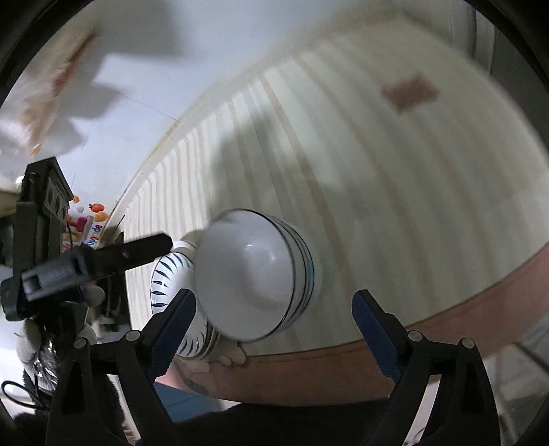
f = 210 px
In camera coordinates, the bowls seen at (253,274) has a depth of 0.231 meters.
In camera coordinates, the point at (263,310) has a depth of 0.209 meters.
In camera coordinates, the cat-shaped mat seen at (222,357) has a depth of 0.287 meters.
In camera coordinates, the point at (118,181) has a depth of 0.476 meters.
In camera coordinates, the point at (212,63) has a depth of 0.288 meters.
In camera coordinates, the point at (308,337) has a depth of 0.224 meters.
